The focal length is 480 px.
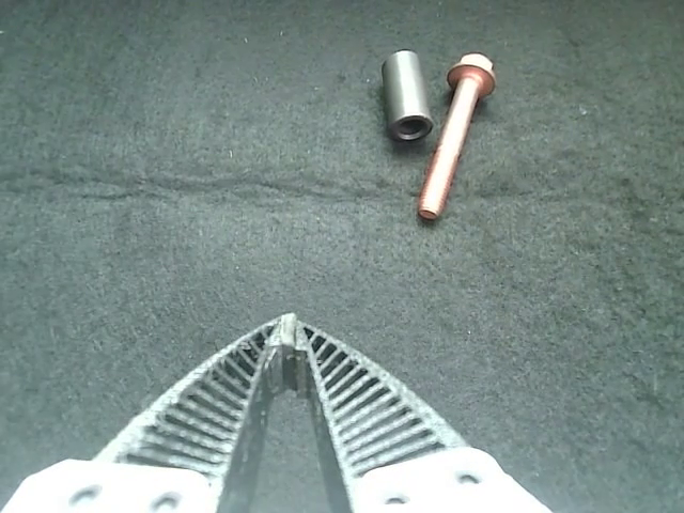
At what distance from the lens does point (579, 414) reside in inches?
6.53

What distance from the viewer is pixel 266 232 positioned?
19.0cm

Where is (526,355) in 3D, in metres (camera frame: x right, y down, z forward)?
(0.069, 0.038, 0.174)

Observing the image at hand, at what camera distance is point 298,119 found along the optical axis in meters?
0.212

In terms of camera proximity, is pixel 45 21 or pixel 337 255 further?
pixel 45 21

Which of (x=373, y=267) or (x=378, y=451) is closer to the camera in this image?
(x=378, y=451)

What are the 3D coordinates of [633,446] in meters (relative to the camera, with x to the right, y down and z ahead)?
(0.100, 0.066, 0.162)

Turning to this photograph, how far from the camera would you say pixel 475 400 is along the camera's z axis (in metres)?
0.167

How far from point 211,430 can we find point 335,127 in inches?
6.01

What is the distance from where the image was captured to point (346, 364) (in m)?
0.106

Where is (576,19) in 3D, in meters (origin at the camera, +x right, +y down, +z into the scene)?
(0.120, -0.113, 0.240)

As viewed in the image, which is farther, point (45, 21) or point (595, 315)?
point (45, 21)

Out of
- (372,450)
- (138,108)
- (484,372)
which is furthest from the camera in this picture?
(138,108)

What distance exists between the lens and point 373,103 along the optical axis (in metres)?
0.217

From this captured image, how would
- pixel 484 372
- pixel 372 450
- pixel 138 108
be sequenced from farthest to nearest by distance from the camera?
1. pixel 138 108
2. pixel 484 372
3. pixel 372 450

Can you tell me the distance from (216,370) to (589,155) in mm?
184

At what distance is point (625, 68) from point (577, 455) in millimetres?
176

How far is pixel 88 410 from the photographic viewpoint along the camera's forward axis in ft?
0.533

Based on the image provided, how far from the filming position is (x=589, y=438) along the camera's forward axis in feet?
0.535

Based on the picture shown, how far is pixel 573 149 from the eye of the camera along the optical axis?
8.24 inches

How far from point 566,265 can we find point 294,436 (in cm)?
12.0

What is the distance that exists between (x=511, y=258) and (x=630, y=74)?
116mm

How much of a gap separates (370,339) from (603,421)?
0.272ft
